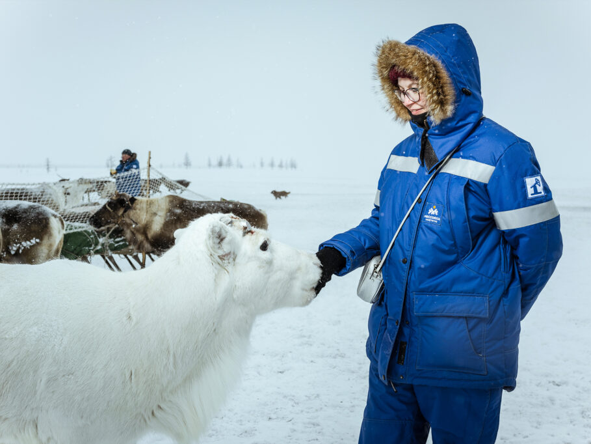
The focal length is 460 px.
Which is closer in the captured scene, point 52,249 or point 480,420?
point 480,420

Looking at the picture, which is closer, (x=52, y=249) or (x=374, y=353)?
(x=374, y=353)

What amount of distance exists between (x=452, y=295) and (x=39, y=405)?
4.73 ft

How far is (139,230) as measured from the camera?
6845mm

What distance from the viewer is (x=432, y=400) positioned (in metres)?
1.75

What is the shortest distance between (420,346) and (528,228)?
58 cm

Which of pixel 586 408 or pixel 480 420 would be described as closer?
pixel 480 420

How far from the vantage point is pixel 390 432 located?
1.86 m

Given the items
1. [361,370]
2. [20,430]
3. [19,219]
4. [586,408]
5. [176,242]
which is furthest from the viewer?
[19,219]

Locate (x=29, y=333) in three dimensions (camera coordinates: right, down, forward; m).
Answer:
(-0.86, 0.36, 1.48)

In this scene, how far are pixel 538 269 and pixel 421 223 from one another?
44 centimetres

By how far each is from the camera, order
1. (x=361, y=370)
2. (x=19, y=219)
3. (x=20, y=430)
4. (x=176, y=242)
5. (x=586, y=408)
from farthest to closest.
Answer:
(x=19, y=219), (x=361, y=370), (x=586, y=408), (x=176, y=242), (x=20, y=430)

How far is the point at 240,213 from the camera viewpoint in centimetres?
674

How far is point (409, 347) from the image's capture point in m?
1.77

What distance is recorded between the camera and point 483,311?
1.61 metres

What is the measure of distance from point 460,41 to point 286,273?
1107mm

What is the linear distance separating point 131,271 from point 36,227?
4427 mm

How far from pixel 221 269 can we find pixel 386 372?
2.50ft

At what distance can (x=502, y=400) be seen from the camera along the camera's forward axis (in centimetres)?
346

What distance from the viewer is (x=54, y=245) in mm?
5725

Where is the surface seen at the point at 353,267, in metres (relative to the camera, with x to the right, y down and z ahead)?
(0.25, 0.20, 1.99)

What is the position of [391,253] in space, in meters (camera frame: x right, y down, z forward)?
(0.39, 0.13, 1.86)

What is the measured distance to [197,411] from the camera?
1795mm
